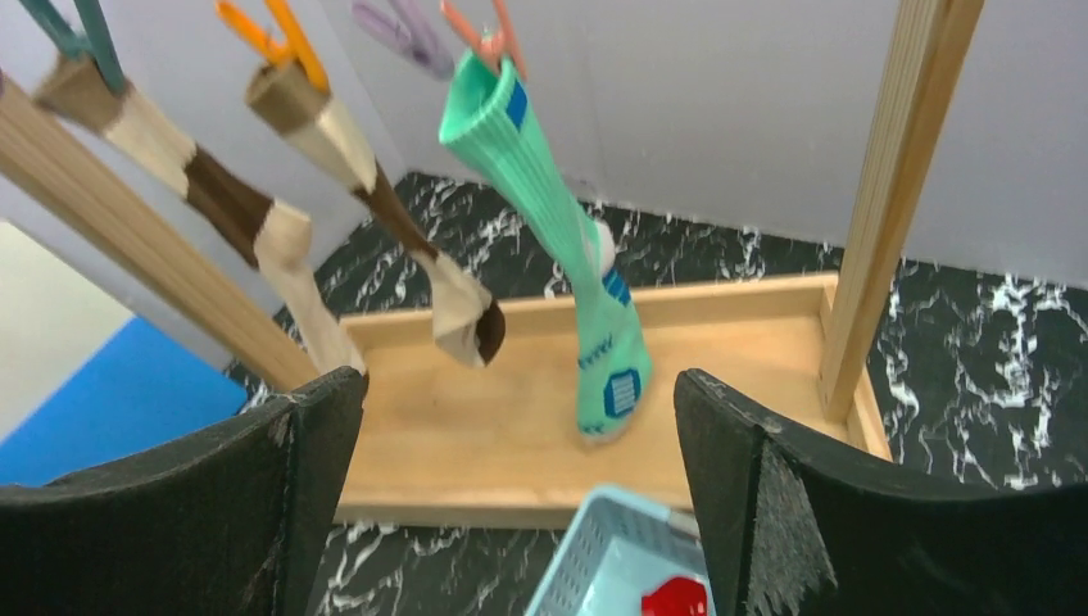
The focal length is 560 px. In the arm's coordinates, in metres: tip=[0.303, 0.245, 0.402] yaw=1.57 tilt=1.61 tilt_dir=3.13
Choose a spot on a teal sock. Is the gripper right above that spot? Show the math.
Teal sock: at (493, 135)
Where the gripper would land: below the picture
Error right in the picture ≈ -0.024 m
Error up in the picture ≈ 0.178 m
Picture right, in the arm's axes = (cos(yaw), sin(yaw)) = (cos(1.57), sin(1.57)) = (0.001, 1.000)
Picture up, in the arm's axes = (-sin(yaw), cos(yaw)) = (-1.000, 0.001)
Move = error right · picture right + error up · picture up = -0.024 · (0.001, 1.000) + 0.178 · (-1.000, 0.001) = (-0.178, -0.024) m
Goal = tip + move = (0.303, 0.245) + (-0.178, -0.024) = (0.125, 0.221) m
Length of the move = √((-0.178)² + (-0.024)²) = 0.180 m
Lined up (within 0.02 m)? 0.180 ≥ 0.02, so no
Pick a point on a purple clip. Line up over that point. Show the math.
Purple clip: at (406, 35)
Where the gripper would land: below the picture
Error right in the picture ≈ -0.054 m
Error up in the picture ≈ 0.207 m
Picture right, in the arm's axes = (cos(yaw), sin(yaw)) = (cos(1.57), sin(1.57)) = (0.001, 1.000)
Picture up, in the arm's axes = (-sin(yaw), cos(yaw)) = (-1.000, 0.001)
Move = error right · picture right + error up · picture up = -0.054 · (0.001, 1.000) + 0.207 · (-1.000, 0.001) = (-0.207, -0.054) m
Goal = tip + move = (0.303, 0.245) + (-0.207, -0.054) = (0.096, 0.191) m
Length of the move = √((-0.207)² + (-0.054)²) = 0.214 m
Lined up to begin with (within 0.02 m)? 0.214 ≥ 0.02, so no
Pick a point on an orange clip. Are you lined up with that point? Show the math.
Orange clip: at (493, 45)
Where the gripper would land: below the picture
Error right in the picture ≈ -0.014 m
Error up in the picture ≈ 0.210 m
Picture right, in the arm's axes = (cos(yaw), sin(yaw)) = (cos(1.57), sin(1.57)) = (0.001, 1.000)
Picture up, in the arm's axes = (-sin(yaw), cos(yaw)) = (-1.000, 0.001)
Move = error right · picture right + error up · picture up = -0.014 · (0.001, 1.000) + 0.210 · (-1.000, 0.001) = (-0.210, -0.014) m
Goal = tip + move = (0.303, 0.245) + (-0.210, -0.014) = (0.093, 0.231) m
Length of the move = √((-0.210)² + (-0.014)²) = 0.210 m
Lined up (within 0.02 m)? 0.210 ≥ 0.02, so no
